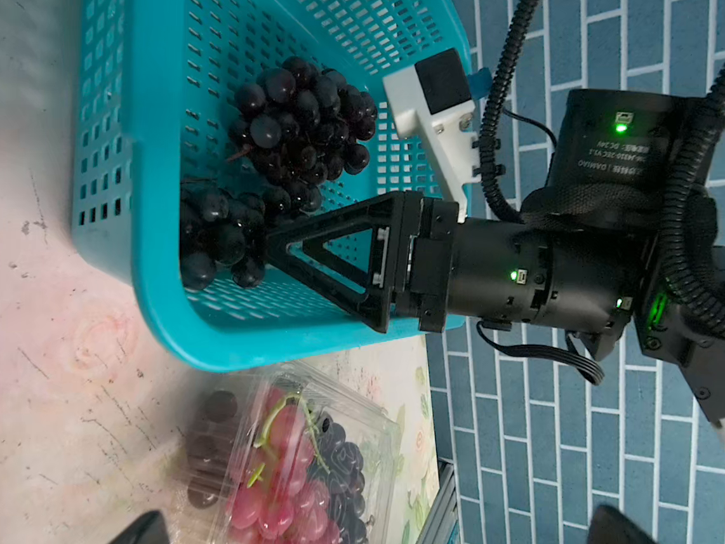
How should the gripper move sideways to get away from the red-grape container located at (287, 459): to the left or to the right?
Right

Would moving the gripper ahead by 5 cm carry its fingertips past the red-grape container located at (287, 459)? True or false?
False

